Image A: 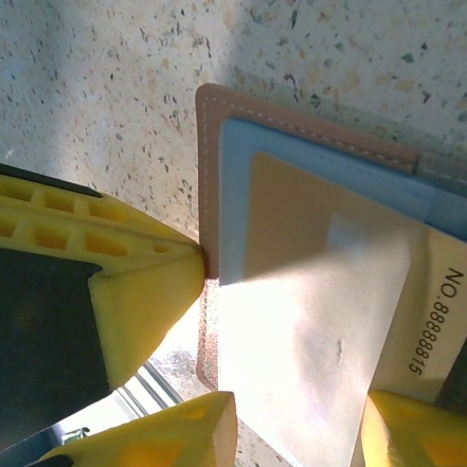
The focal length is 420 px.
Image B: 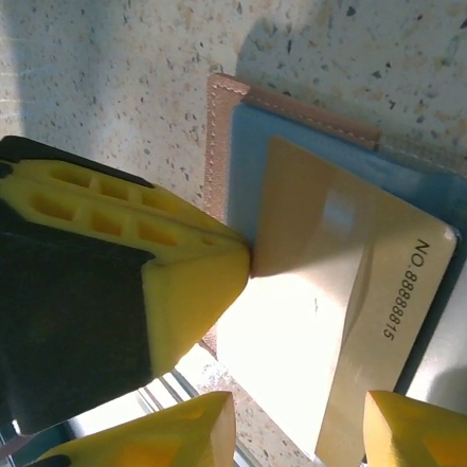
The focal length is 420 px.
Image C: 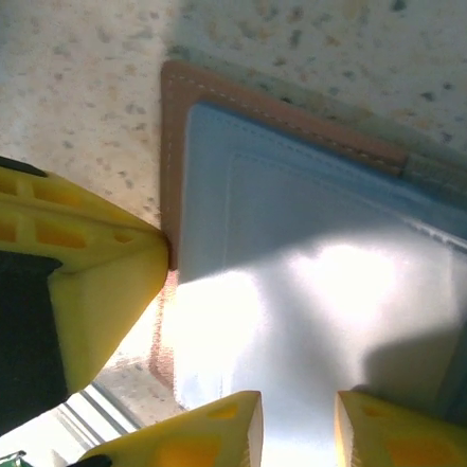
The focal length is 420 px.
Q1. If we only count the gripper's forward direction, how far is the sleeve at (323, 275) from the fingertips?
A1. Around 0.5 cm.

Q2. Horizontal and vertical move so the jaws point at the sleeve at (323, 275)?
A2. 0.5 cm to the right, 3.2 cm up.

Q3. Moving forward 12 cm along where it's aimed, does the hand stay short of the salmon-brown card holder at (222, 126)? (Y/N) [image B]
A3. N.

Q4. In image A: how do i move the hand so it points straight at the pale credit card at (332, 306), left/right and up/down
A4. 0.7 cm to the right, 2.3 cm up.

